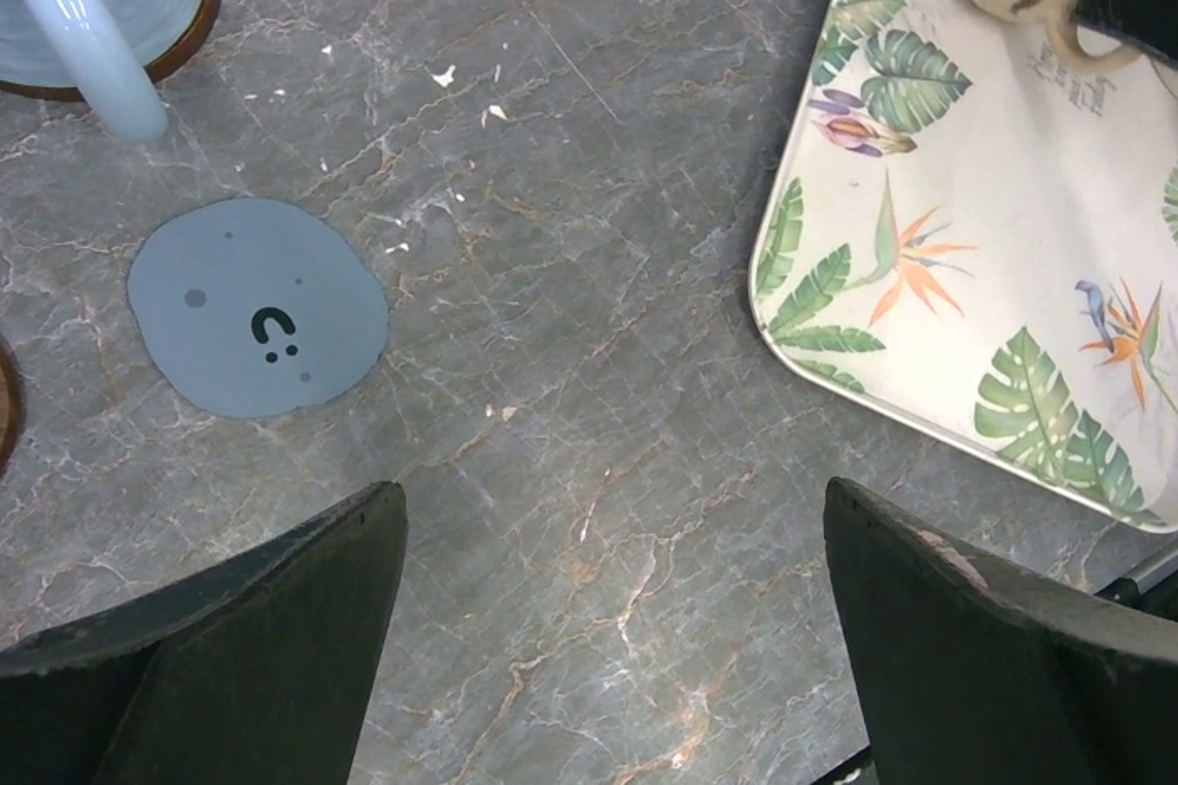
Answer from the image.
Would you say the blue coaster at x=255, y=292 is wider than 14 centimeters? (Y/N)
N
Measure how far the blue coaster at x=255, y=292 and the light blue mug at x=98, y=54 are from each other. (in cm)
9.5 centimeters or so.
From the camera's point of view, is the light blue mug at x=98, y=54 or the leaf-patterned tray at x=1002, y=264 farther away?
Probably the leaf-patterned tray.
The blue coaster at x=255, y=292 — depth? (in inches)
Depth: 10.6 inches.
